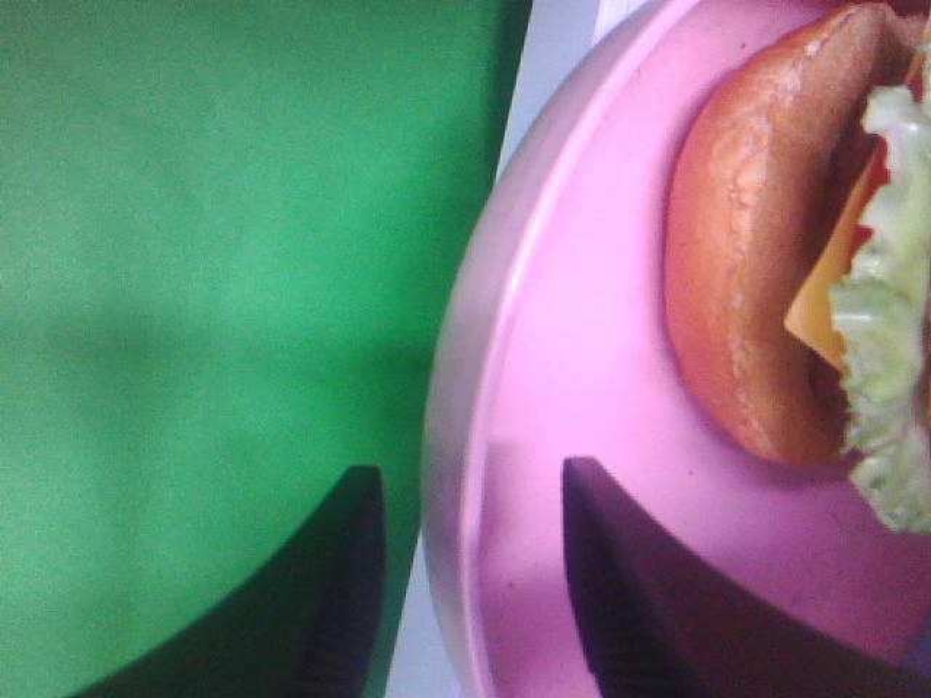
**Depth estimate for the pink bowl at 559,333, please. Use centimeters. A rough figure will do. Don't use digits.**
Fifteen centimetres

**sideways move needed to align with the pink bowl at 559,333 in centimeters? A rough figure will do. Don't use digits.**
Right two centimetres

